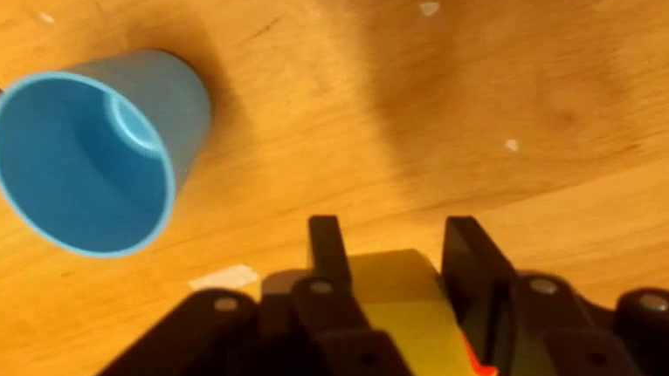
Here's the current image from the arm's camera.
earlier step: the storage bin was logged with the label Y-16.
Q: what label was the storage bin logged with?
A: Y-16
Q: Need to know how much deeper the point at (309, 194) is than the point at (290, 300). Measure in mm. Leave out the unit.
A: 194
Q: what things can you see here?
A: a blue cup, a yellow object with a bit of red, and a black gripper over a wooden surface.
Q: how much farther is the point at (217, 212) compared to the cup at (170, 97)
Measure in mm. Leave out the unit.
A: 76
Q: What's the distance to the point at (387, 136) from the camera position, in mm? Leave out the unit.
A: 298
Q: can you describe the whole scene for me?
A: a black gripper is reaching in from the bottom with a yellow object between its fingers. a blue cup lies on its side at the upper left, on a wooden surface with a few pale scuffs or scraps on it.
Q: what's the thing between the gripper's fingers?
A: a yellow object
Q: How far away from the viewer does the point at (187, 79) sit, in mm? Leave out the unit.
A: 280
